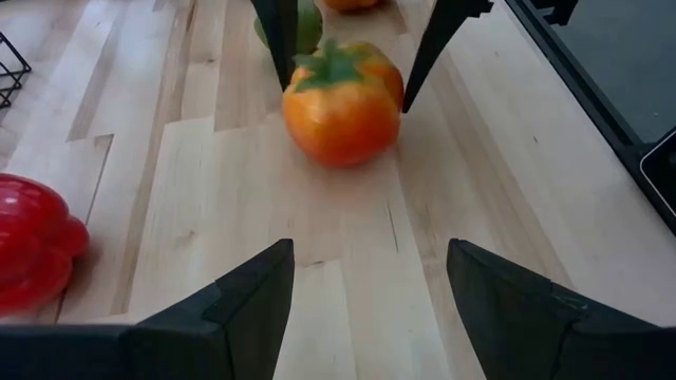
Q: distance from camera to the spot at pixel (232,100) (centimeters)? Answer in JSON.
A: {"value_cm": 29.0}
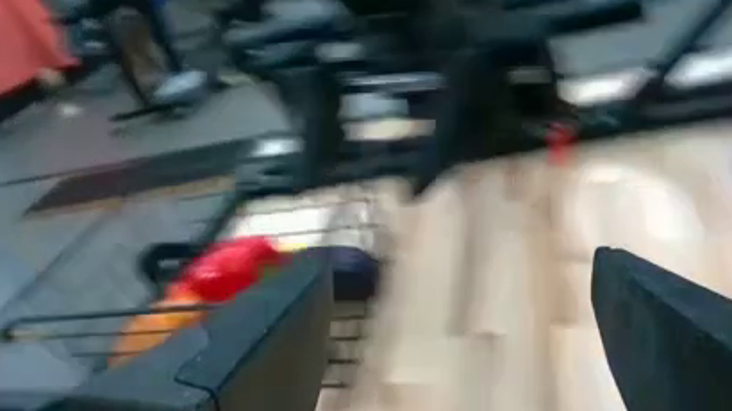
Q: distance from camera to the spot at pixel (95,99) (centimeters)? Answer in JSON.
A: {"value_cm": 535.2}
